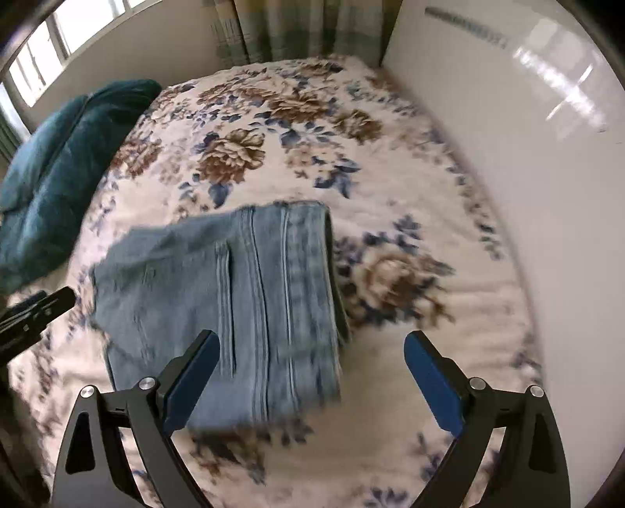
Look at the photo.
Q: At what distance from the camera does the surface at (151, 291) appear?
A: roughly 0.226 m
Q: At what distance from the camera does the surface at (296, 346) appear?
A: roughly 0.162 m
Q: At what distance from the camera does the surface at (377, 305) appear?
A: roughly 0.333 m
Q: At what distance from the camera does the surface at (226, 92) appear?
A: roughly 0.593 m
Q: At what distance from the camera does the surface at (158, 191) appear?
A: roughly 0.442 m
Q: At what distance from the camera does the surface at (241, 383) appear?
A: roughly 0.168 m
